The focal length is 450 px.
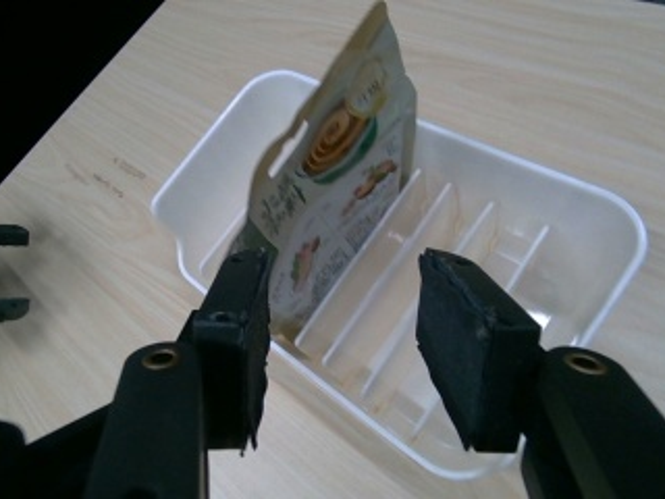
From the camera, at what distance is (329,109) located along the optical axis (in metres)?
0.17

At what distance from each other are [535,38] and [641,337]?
0.771 ft

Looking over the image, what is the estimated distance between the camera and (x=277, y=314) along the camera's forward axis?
21.5 cm

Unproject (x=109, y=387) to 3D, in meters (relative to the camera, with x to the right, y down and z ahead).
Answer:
(-0.170, 0.105, 0.330)

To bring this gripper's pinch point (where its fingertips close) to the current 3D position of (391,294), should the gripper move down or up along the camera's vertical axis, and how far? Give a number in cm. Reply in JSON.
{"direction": "down", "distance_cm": 2.1}

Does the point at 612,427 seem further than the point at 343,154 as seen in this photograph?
No

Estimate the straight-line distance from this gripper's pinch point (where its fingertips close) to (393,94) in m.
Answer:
0.12

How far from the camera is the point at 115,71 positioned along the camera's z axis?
481 millimetres

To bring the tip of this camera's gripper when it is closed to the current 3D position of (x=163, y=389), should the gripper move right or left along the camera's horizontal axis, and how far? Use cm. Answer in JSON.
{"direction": "left", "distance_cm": 2.5}

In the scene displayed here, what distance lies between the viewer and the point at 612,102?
0.32 m

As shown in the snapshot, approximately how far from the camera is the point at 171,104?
0.43m

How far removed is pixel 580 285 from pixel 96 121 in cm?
45.9

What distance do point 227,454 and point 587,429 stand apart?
276 mm

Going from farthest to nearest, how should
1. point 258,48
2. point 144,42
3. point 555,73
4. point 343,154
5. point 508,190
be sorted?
point 144,42 > point 258,48 > point 555,73 > point 508,190 > point 343,154

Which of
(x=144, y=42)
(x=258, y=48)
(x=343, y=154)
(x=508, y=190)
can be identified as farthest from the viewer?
(x=144, y=42)

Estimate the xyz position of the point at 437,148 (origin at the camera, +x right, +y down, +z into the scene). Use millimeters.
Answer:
(56, -54, 247)

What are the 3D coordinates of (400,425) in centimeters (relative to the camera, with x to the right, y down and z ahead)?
(4.0, 10.5, 27.3)

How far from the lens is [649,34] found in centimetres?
33.8

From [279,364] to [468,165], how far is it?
0.17 metres

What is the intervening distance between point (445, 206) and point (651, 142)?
0.15 m

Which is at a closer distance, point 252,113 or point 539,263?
point 539,263

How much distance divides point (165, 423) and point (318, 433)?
0.24m

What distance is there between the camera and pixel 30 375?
13.87 inches

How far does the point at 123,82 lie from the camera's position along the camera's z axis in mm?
469

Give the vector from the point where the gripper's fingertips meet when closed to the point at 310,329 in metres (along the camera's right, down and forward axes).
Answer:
(-0.013, 0.035, 0.133)

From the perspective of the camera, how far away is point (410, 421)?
272mm

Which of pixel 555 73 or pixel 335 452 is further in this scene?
pixel 555 73
